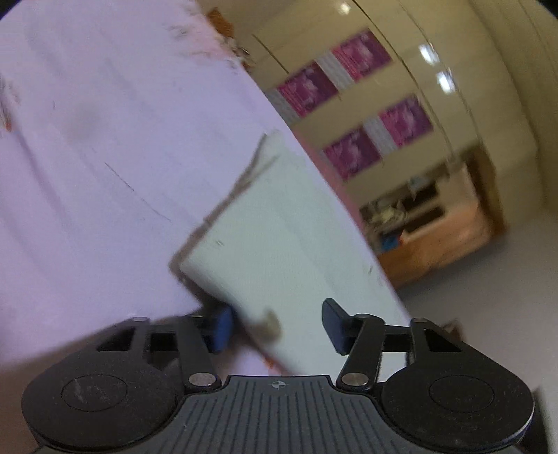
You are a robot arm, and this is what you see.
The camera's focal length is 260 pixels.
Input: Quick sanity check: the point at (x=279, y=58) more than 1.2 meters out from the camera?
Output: yes
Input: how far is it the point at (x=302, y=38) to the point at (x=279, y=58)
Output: approx. 0.3 meters
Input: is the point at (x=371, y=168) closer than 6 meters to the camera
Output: yes
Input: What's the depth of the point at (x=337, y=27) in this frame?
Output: approx. 1.7 meters
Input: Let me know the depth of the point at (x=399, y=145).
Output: approx. 2.3 meters
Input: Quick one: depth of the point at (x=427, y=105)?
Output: approx. 2.0 meters
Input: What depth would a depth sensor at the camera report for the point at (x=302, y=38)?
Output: approx. 1.8 meters
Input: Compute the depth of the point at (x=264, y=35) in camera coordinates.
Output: approx. 1.9 meters
